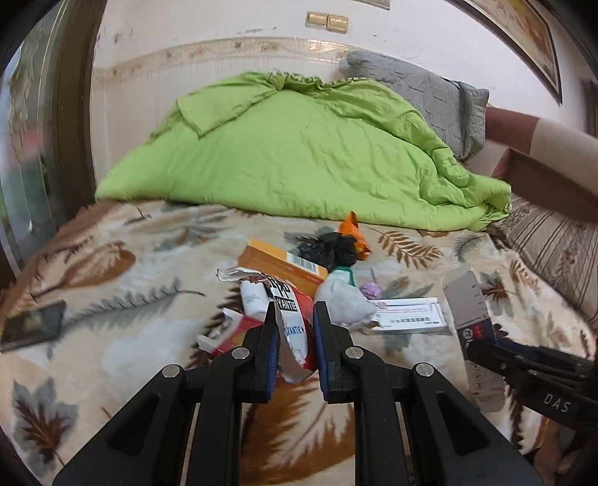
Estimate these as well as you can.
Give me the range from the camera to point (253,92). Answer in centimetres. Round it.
approximately 53cm
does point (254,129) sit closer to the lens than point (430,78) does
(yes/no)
yes
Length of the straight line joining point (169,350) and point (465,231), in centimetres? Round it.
approximately 75cm
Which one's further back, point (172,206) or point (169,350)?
point (172,206)
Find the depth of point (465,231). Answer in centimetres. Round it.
approximately 56cm
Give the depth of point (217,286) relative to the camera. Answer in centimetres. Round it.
approximately 28cm
